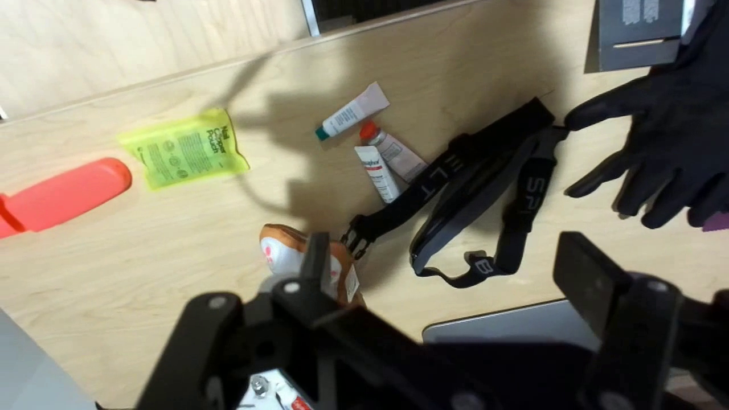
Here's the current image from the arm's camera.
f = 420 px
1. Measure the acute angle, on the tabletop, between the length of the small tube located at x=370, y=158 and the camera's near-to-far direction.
About 25°
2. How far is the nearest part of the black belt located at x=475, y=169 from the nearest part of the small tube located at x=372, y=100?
About 6.6cm
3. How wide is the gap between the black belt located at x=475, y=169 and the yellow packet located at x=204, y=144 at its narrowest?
About 11.2cm
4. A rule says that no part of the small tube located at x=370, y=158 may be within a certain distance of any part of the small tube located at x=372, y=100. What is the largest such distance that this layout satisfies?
About 2.2cm
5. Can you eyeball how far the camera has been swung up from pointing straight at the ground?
About 32°
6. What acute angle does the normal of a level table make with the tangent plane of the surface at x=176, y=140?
About 82°
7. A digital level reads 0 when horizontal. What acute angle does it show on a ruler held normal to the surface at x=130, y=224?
About 90°
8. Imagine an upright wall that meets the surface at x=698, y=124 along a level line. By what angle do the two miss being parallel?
About 54°
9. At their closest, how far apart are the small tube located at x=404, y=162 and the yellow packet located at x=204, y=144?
About 10.9cm
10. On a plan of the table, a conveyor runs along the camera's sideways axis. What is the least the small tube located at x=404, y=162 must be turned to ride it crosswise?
About 41°
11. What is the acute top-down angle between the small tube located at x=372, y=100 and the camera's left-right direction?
About 27°
